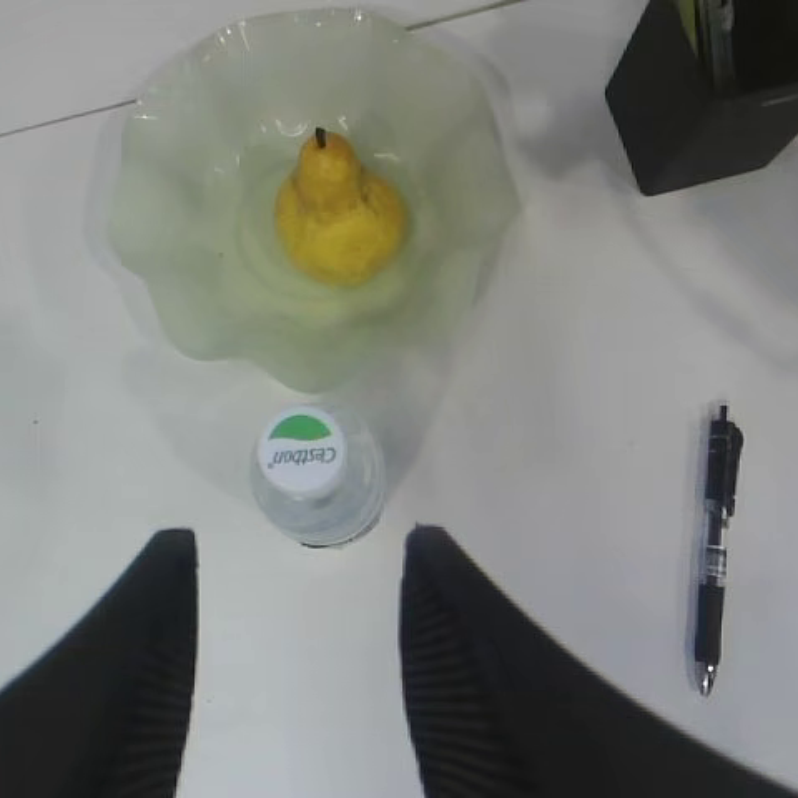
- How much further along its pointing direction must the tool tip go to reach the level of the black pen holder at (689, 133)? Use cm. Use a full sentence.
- The black pen holder at (689, 133) lies ahead of the gripper tips, along the gripper axis, by 32.5 cm.
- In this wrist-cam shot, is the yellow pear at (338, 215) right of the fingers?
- yes
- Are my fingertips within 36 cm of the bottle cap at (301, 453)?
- yes
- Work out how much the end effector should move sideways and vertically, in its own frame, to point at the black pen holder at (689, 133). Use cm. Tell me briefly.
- Shift 19.8 cm right and 3.6 cm up.
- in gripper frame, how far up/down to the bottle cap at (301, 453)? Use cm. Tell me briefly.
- You'd move 5.5 cm down.
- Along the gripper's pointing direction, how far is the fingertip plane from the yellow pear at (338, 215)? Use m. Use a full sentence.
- The fingertips would come level with the yellow pear at (338, 215) after a forward move of 0.321 m.
